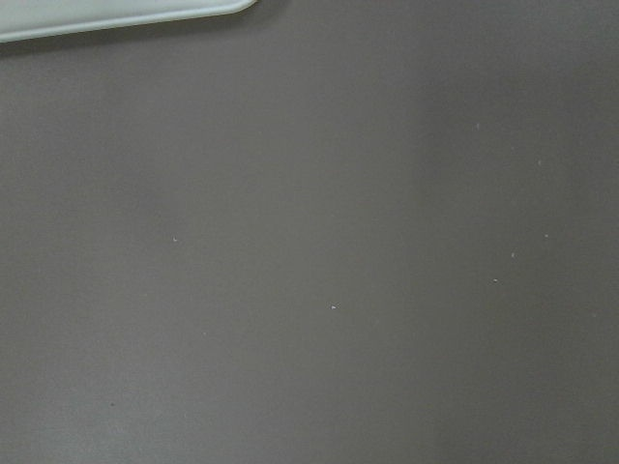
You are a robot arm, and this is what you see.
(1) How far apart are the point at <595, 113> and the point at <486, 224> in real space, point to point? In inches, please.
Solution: 3.9 inches
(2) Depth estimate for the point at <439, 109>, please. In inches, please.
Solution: 11.3 inches
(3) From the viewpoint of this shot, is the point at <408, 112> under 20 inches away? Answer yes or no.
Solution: Yes
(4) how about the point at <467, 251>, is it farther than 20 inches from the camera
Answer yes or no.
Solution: No
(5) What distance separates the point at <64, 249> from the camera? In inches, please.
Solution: 11.7 inches
